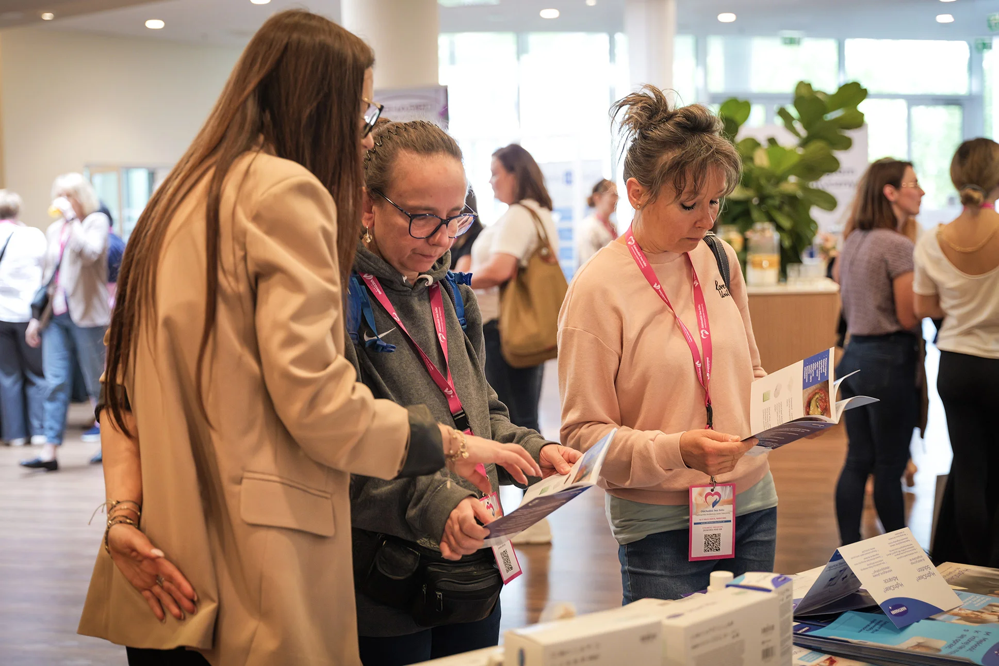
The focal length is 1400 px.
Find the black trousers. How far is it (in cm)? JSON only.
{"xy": [878, 427], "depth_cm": 454.6}
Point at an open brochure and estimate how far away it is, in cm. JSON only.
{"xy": [552, 493], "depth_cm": 201.7}
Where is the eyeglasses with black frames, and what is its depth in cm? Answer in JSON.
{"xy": [434, 221], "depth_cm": 230.2}
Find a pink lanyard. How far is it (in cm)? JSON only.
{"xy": [686, 333], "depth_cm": 257.2}
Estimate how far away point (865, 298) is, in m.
4.642
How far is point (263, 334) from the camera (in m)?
1.942
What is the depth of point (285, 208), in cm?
194.8
